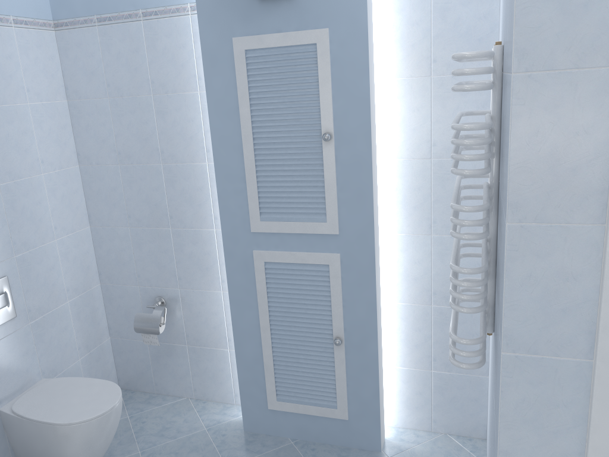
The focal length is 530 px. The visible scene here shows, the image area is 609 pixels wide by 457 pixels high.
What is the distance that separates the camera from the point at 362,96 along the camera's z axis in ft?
6.67

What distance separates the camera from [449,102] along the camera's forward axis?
2129 mm

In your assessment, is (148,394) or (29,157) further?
(148,394)

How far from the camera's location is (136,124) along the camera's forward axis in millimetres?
2603

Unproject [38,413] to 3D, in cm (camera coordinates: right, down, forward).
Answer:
(-114, 80, 227)

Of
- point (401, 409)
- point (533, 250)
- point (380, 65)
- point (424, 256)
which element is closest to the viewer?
point (533, 250)

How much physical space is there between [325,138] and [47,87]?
1.45 m

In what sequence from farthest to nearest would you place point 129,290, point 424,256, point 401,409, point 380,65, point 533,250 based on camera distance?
point 129,290 → point 401,409 → point 424,256 → point 380,65 → point 533,250

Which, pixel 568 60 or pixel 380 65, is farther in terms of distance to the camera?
pixel 380 65

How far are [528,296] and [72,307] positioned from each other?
2317mm

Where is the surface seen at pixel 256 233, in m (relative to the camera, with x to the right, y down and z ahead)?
(-0.22, 0.02, 2.34)

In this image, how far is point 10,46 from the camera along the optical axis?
7.73ft

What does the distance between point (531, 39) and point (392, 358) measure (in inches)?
68.7

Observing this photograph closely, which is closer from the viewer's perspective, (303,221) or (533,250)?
(533,250)

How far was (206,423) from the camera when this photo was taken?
2.75 m

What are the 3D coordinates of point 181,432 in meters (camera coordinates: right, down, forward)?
(-0.63, 1.04, 2.69)

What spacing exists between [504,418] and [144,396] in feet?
7.43

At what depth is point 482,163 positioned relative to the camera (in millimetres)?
2155

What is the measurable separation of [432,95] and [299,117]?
55 cm

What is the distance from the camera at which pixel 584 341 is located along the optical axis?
4.07ft

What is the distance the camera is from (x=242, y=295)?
245 cm

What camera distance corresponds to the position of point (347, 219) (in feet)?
7.18

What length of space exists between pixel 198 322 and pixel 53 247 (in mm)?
819
